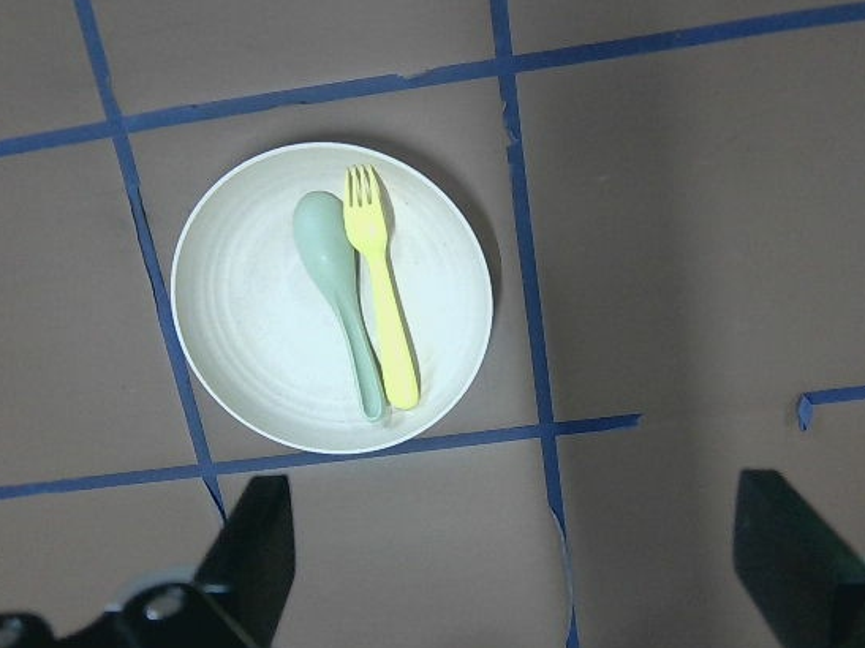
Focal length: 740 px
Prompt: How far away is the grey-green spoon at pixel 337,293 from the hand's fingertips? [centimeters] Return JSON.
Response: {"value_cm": 31.9}

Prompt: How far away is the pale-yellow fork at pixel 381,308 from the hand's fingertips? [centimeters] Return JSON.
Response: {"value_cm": 31.4}

